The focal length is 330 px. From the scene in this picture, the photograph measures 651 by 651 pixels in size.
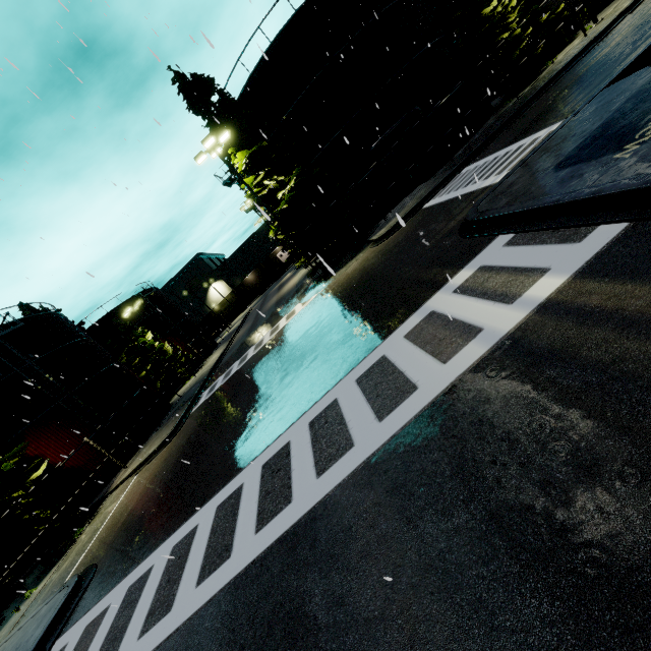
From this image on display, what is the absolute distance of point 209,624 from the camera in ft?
15.1

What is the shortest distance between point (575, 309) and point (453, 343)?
1774mm

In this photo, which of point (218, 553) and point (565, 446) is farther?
point (218, 553)

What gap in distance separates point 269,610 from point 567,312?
17.3 feet

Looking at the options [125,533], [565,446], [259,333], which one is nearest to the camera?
[565,446]

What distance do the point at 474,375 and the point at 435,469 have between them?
1.45 metres

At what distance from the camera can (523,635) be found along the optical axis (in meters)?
2.25

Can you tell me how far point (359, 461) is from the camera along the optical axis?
492 cm

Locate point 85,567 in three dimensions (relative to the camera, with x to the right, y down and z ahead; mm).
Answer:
(-8176, 8245, 11109)

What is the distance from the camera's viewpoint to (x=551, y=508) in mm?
2691

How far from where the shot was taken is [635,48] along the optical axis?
10.8 metres

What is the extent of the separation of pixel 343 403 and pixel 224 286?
7156cm

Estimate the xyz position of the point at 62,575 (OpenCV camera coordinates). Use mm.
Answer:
(-9826, 9332, 12164)

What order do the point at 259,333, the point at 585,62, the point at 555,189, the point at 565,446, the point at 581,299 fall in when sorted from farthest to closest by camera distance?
the point at 259,333 > the point at 585,62 > the point at 555,189 > the point at 581,299 > the point at 565,446

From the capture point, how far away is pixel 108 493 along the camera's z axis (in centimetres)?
1772

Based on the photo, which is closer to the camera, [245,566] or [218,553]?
[245,566]

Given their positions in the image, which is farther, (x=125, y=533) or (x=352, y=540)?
(x=125, y=533)

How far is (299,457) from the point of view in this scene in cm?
631

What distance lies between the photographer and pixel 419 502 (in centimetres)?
363

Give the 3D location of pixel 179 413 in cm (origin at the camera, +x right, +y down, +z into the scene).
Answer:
(-956, 577, 2133)

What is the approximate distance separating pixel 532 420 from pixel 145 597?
7.88 meters

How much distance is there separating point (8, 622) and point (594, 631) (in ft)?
65.2

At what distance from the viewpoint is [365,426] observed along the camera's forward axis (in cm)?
549
